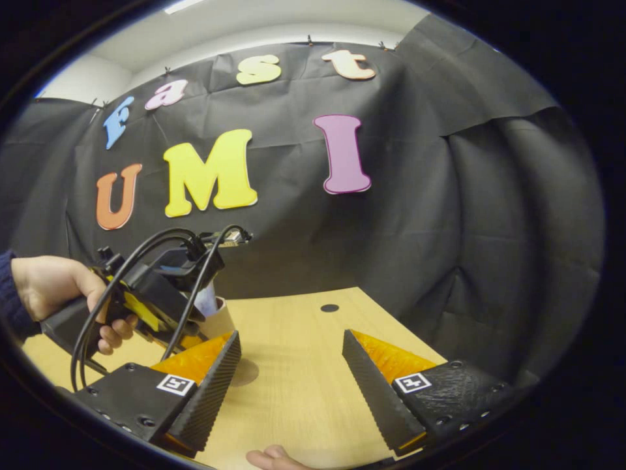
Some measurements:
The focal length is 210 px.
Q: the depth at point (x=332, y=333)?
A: 408 mm
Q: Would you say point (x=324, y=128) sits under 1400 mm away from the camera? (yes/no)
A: Yes
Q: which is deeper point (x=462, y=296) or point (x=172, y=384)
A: Point (x=462, y=296)
